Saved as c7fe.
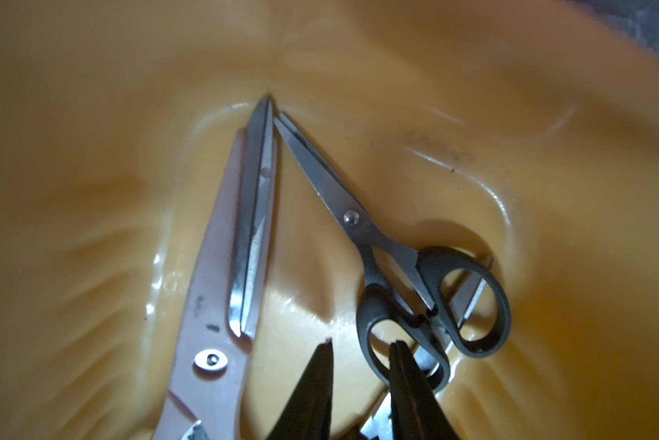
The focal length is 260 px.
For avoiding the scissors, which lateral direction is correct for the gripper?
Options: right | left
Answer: right
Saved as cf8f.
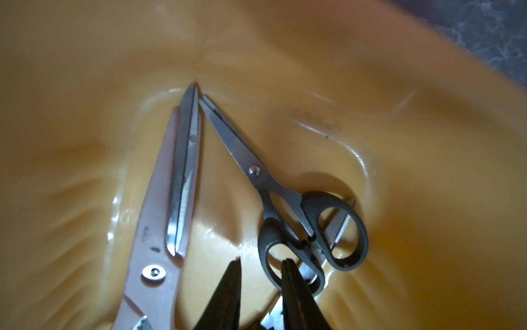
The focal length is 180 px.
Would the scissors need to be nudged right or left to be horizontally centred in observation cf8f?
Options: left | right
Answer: right
